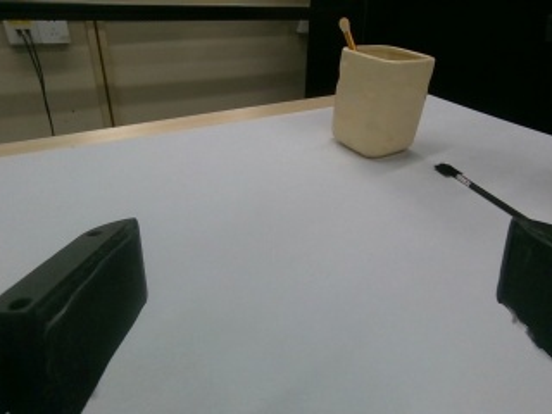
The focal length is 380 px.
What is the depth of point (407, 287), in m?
0.26
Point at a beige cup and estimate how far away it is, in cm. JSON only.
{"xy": [385, 73], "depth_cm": 38.1}
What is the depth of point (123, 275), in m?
0.08
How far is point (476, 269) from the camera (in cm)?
28.2
